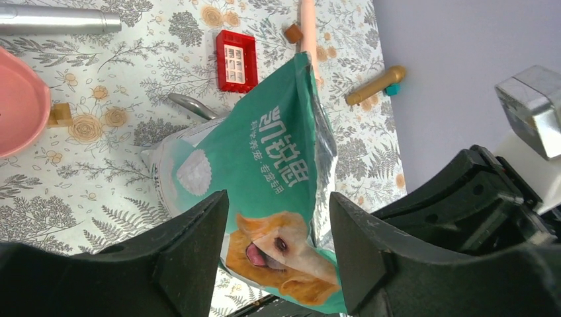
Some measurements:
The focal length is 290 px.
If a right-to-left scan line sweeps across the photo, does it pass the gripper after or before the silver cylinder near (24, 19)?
before
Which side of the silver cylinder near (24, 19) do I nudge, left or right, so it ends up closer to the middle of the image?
left
